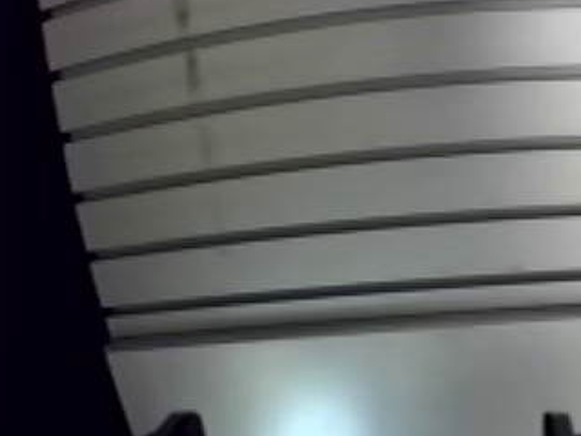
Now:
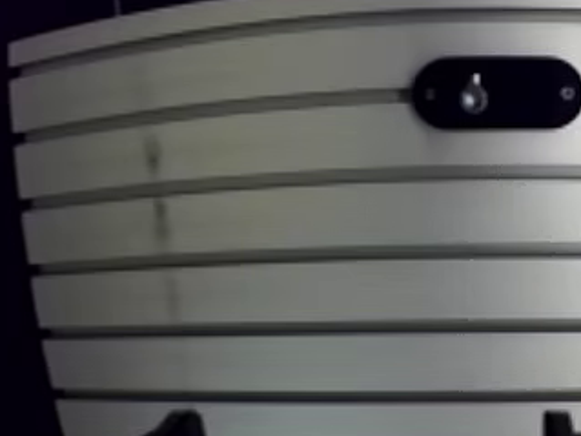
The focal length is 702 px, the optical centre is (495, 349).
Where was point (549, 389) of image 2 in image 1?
[571, 204]
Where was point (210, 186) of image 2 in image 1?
[238, 36]
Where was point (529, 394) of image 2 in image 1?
[553, 209]
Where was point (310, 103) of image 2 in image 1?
out of view
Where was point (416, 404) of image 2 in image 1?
[445, 225]
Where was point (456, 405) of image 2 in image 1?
[483, 224]
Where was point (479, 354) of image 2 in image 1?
[504, 173]
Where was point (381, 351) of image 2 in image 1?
[410, 175]
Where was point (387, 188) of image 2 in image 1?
[409, 22]
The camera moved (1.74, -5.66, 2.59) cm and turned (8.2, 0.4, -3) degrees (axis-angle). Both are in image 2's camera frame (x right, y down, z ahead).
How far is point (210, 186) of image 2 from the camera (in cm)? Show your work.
Same point in image 1: (238, 36)
Lens distortion: too large to triangulate
Depth by eye ≈ 43.0 cm
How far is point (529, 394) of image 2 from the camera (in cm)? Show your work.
Same point in image 1: (553, 209)
Lens distortion: small
Without the rotation = (553, 209) rotated by (-8.2, -0.4, 3) degrees = (552, 314)
Parallax in y = 314 - 394 = -80 px
Pixels from centre = 314 - 349 = -35 px
Depth = (focal length * move down - pixels from centre * move ahead) / parallax = (702 * (-5.66) - (-35) * 2.59) / (-80) = (-3973.32 - (-90.65)) / (-80) = -3882.67 / (-80) = 48.5 cm
